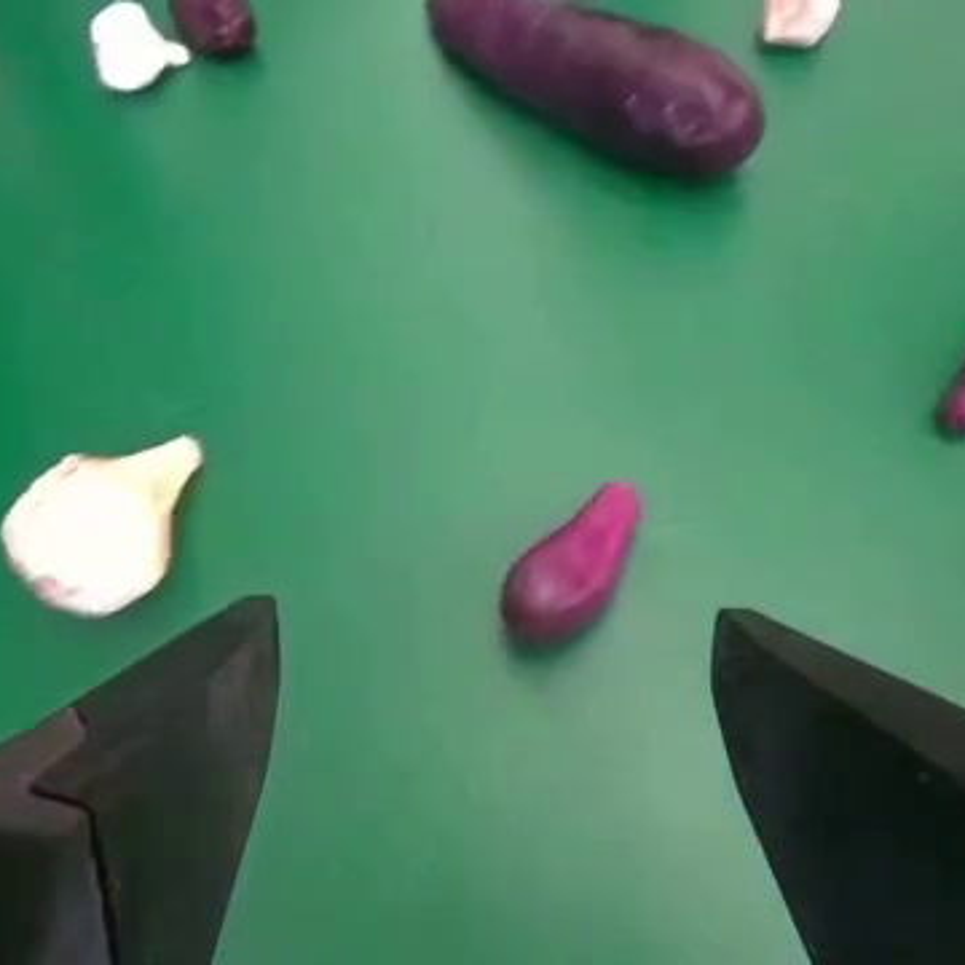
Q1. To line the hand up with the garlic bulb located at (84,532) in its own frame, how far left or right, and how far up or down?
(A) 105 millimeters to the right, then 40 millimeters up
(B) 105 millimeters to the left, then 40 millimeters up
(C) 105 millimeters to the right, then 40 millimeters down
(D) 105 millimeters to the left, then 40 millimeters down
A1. (D) 105 millimeters to the left, then 40 millimeters down

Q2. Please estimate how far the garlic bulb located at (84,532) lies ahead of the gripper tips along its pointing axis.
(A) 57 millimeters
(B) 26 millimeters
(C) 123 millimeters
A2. (C) 123 millimeters

